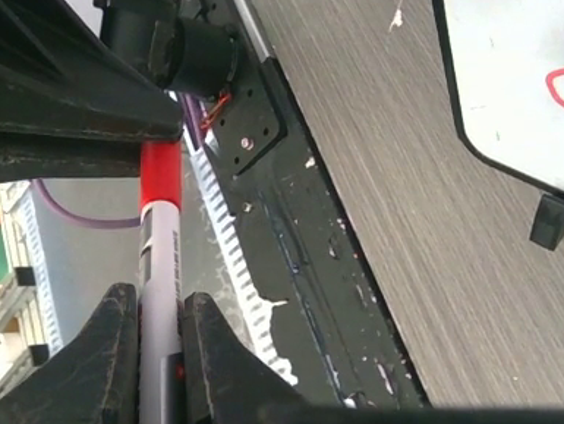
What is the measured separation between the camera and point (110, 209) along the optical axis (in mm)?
710

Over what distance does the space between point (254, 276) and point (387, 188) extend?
143 millimetres

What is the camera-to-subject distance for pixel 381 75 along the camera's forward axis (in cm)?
45.4

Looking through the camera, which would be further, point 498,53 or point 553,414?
point 498,53

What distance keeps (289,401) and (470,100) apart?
28.3cm

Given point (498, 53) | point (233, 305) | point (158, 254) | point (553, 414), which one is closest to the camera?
point (553, 414)

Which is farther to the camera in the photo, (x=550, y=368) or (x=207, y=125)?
(x=207, y=125)

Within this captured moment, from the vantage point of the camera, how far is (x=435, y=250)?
0.418 metres

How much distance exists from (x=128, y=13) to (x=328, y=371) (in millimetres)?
296

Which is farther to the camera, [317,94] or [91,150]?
[317,94]

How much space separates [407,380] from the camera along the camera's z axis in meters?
0.428

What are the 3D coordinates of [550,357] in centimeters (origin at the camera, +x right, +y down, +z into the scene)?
(14.1, 7.8, 36.7)

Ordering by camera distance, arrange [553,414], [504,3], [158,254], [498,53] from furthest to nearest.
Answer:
[498,53]
[504,3]
[158,254]
[553,414]

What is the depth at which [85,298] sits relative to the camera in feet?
2.443

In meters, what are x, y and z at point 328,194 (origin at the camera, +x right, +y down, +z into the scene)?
(0.032, -0.013, 0.481)

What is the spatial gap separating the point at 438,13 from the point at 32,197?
70.9 cm

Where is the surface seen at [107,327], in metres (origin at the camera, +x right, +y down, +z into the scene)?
(-0.031, 0.021, 0.109)

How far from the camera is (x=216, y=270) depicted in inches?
22.32

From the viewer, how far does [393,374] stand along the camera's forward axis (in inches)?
17.12

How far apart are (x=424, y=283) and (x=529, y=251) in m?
0.070

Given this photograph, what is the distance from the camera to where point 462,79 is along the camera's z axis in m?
0.333

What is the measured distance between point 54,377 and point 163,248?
6.1 centimetres

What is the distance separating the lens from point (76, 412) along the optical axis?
0.074 meters
